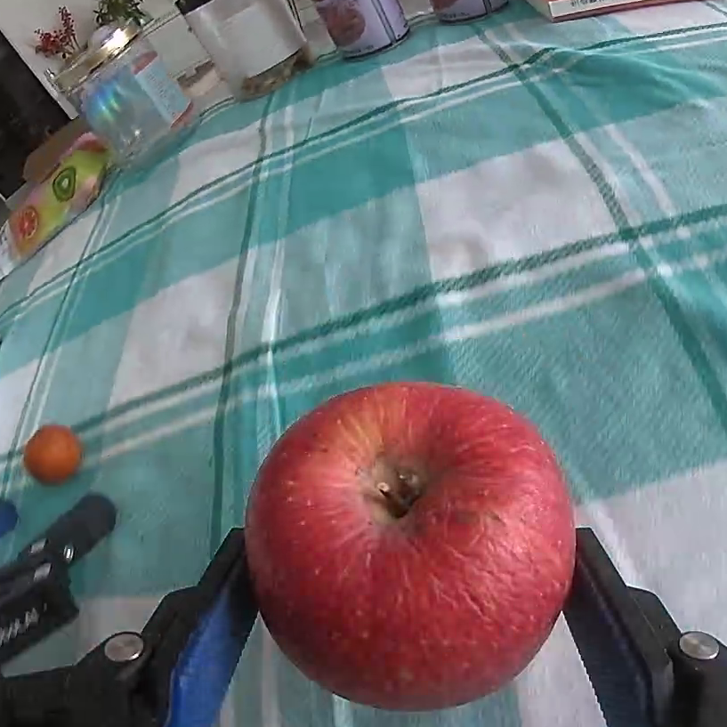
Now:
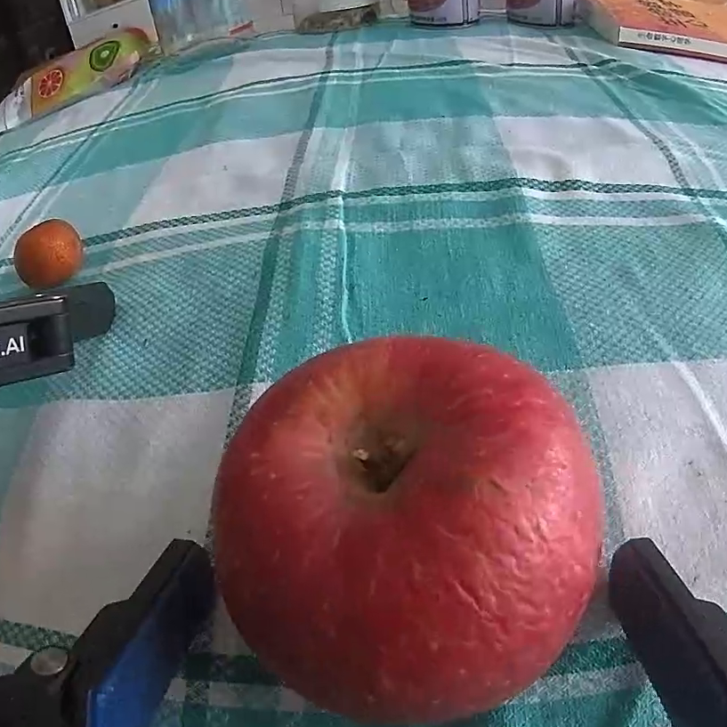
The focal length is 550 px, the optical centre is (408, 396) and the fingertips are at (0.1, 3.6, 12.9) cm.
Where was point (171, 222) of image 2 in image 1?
[142, 400]
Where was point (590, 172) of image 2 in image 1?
[512, 245]
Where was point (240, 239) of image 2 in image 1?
[195, 418]
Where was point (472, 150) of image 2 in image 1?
[392, 250]
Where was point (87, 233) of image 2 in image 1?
[81, 418]
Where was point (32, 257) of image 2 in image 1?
[38, 469]
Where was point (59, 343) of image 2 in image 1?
[61, 605]
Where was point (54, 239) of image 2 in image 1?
[52, 449]
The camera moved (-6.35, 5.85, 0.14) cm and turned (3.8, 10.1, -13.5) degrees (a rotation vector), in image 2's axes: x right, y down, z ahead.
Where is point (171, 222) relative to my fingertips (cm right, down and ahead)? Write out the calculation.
Same point in image 1: (142, 400)
Lens distortion: large, but it has little effect on this depth
Without the rotation = (142, 400) rotated by (-3.8, -10.1, 13.5) degrees = (14, 357)
Shift in x = 14 − 171 = -157 px
Pixels from centre = 14 − 408 = -394 px
Depth = (focal length × move right − pixels from centre × move ahead) ÷ shift = (550 × (-6.35) − (-394) × 0.14) ÷ (-157) = (-3492.5 − (-55.16)) ÷ (-157) = -3437.34 ÷ (-157) = 21.9 cm
Right of the camera ≈ -10.5 cm
Down from the camera ≈ -7.7 cm
Offset = (right, down, depth) − fingertips = (-10.5, -7.7, 21.9) − (0.1, 3.6, 12.9) = (-10.6, -11.3, 9.0) cm
Would closing now pinch that exact spot? no
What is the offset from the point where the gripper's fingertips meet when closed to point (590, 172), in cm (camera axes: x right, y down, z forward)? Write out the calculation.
Same point in image 1: (512, 245)
Lens distortion: too large to triangulate
Depth ≈ 21.6 cm
Right of the camera ≈ 7.9 cm
Down from the camera ≈ -9.8 cm
Offset = (right, down, depth) − fingertips = (7.9, -9.8, 21.6) − (0.1, 3.6, 12.9) = (7.8, -13.4, 8.7) cm
Would closing now pinch that exact spot? no
